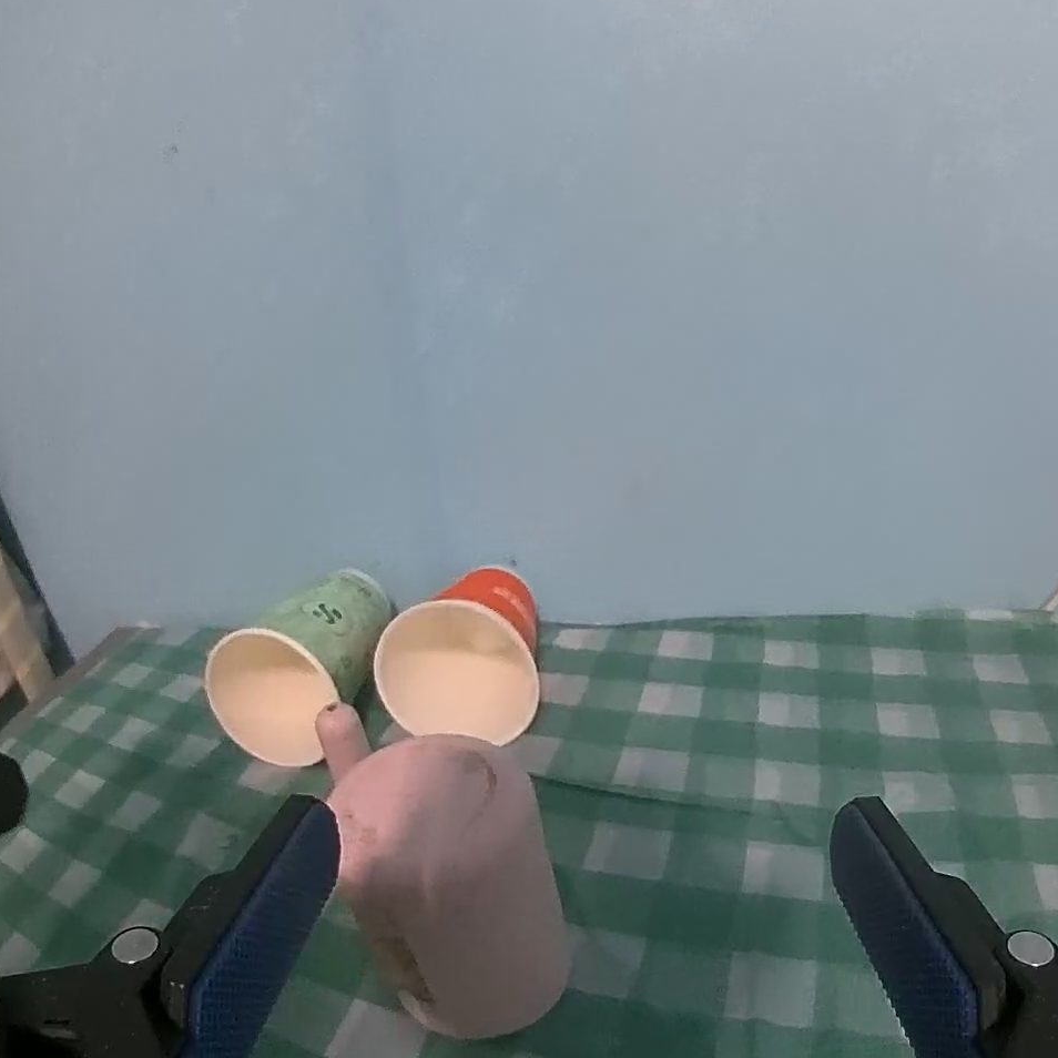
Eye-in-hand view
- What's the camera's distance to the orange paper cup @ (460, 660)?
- approx. 0.405 m
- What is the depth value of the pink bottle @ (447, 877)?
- approx. 0.178 m
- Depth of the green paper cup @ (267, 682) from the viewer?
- approx. 0.386 m
